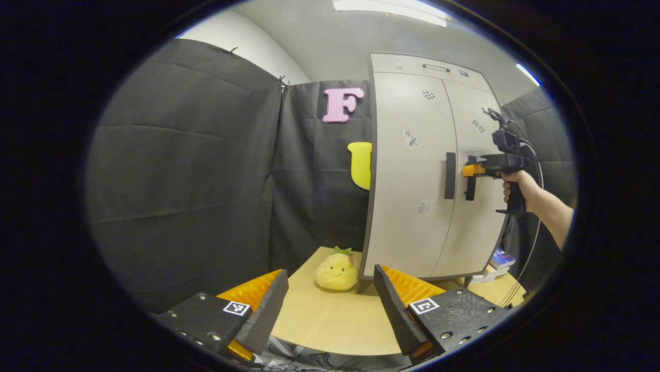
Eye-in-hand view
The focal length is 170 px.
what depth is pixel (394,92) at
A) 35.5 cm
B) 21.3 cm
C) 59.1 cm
B
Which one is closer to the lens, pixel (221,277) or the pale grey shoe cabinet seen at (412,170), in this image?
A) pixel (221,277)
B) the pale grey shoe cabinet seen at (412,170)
B
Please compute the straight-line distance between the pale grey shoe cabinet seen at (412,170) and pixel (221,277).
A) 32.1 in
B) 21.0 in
B
